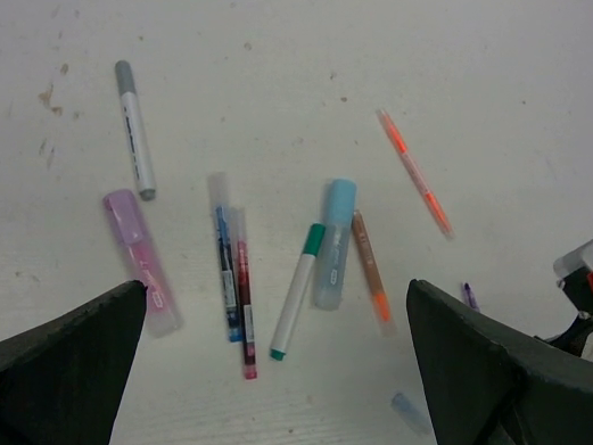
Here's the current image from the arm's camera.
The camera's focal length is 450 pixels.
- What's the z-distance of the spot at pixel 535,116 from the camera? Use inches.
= 21.1
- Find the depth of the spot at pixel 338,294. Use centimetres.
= 38.8
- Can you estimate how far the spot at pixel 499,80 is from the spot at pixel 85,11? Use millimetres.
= 454
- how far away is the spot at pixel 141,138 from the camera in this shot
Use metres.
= 0.369
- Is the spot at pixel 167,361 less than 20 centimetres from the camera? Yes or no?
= No.
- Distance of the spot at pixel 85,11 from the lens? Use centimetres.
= 38.3
